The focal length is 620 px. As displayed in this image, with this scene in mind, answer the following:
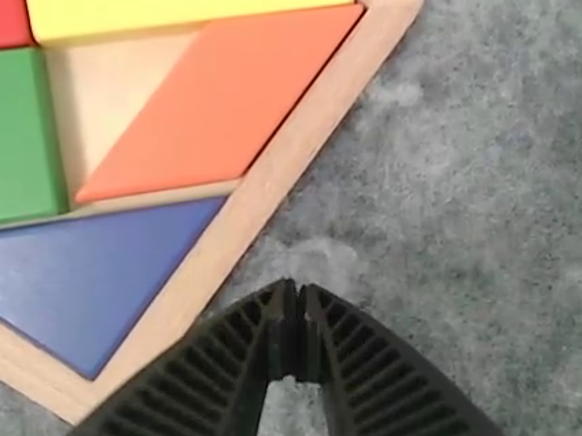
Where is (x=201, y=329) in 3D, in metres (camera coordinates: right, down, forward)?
(-0.016, 0.020, 0.113)

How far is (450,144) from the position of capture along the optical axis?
0.153 meters

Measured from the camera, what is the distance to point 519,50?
15.3 cm

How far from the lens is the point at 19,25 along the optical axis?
0.135 metres

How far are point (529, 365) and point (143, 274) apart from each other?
0.099m

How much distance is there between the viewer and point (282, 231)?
15.0cm

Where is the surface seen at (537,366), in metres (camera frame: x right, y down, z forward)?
(0.064, 0.039, 0.157)

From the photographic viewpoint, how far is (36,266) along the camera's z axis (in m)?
0.138

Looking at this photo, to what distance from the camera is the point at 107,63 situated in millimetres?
143

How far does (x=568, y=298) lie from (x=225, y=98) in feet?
0.330

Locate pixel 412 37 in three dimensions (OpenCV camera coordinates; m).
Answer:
(0.030, -0.045, 0.151)

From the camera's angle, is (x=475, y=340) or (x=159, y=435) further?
(x=475, y=340)

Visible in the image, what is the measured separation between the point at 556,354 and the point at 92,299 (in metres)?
0.115

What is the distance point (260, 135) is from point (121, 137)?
31 millimetres

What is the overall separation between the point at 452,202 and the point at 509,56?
40mm

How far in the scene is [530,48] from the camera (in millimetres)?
153

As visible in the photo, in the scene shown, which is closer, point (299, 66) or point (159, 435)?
point (159, 435)

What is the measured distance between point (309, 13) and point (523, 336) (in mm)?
97

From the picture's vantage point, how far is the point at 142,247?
0.458 feet

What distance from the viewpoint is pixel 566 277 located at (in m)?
0.157
